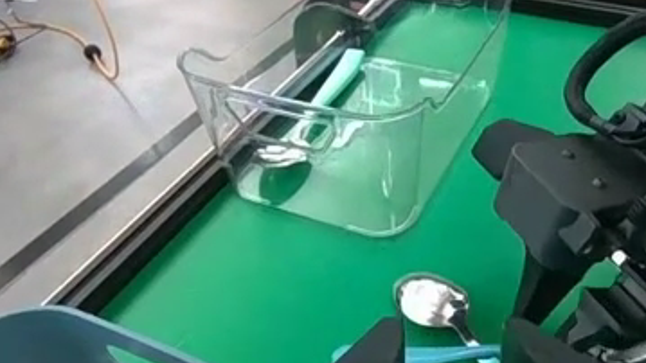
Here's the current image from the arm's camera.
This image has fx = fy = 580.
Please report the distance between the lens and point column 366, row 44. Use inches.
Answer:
Roughly 23.9 in from the viewpoint.
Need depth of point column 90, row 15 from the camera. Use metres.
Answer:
Approximately 2.868 m.
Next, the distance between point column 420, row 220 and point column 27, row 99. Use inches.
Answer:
The distance is about 90.4 in.
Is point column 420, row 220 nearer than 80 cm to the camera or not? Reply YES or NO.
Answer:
YES.
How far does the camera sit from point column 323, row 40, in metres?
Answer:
About 0.606 m from the camera.
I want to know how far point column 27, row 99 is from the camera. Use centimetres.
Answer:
236.3 cm or so.
